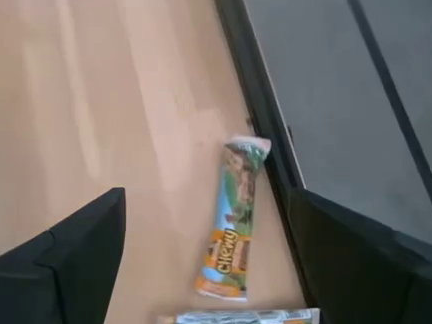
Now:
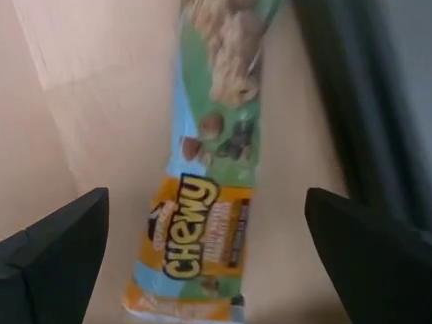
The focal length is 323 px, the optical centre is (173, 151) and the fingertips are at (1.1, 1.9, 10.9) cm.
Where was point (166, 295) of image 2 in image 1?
[216, 281]
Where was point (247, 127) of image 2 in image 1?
[250, 213]
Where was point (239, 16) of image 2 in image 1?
[247, 172]
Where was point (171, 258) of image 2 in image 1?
[219, 263]
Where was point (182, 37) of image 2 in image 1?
[225, 177]
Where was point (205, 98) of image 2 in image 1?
[235, 200]
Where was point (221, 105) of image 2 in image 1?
[240, 203]
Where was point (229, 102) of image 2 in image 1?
[243, 202]
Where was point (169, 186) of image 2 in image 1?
[219, 233]
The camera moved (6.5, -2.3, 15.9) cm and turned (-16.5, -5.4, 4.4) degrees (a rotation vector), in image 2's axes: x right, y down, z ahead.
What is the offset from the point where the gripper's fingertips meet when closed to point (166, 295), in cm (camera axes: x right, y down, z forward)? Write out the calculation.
Same point in image 1: (216, 281)
Lens distortion: small
Corrected for the turn = (216, 281) rotated by (16.5, 5.4, -4.4) degrees = (250, 178)
Disparity in y = 178 - 295 = -117 px
Pixels from centre = 178 - 151 = 27 px
Depth = (focal length × move down - pixels from centre × move ahead) / disparity = (323 × (-2.3) - 27 × 15.9) / (-117) = (-742.9 - 429.3) / (-117) = -1172.2 / (-117) = 10.0 cm
Right of the camera = (x - centre x) × depth / focal length = (166 - 173) × 10.0 / 323 = -0.2 cm
Down from the camera = (y - centre y) × depth / focal length = (295 - 151) × 10.0 / 323 = 4.5 cm
Offset = (right, down, depth) - fingertips = (-0.2, 4.5, 10.0) - (1.1, 1.9, 10.9) = (-1.3, 2.6, -0.9) cm
If I closed now, would that point be between the fingertips? no
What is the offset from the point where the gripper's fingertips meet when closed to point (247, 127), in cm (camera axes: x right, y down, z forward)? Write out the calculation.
Same point in image 1: (250, 213)
Lens distortion: small
Corrected for the turn = (250, 213) rotated by (16.5, 5.4, -4.4) degrees = (283, 112)
Disparity in x = 283 - 247 = 36 px
Pixels from centre = 283 - 173 = 110 px
Depth = (focal length × move right - pixels from centre × move ahead) / disparity = (323 × 6.5 - 110 × 15.9) / 36 = (2099.5 - 1749) / 36 = 350.5 / 36 = 9.7 cm
Right of the camera = (x - centre x) × depth / focal length = (247 - 173) × 9.7 / 323 = 2.2 cm
Down from the camera = (y - centre y) × depth / focal length = (127 - 151) × 9.7 / 323 = -0.7 cm
Offset = (right, down, depth) - fingertips = (2.2, -0.7, 9.7) - (1.1, 1.9, 10.9) = (1.1, -2.6, -1.2) cm
If I closed now, would that point be between the fingertips? no
